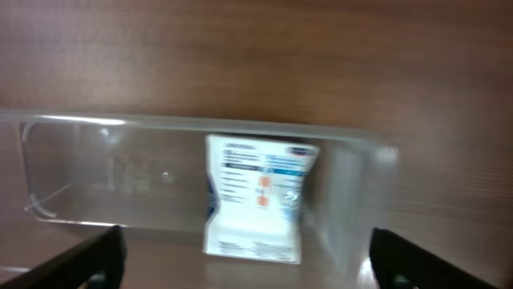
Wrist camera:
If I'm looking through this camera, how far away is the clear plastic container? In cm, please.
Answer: about 25.7 cm
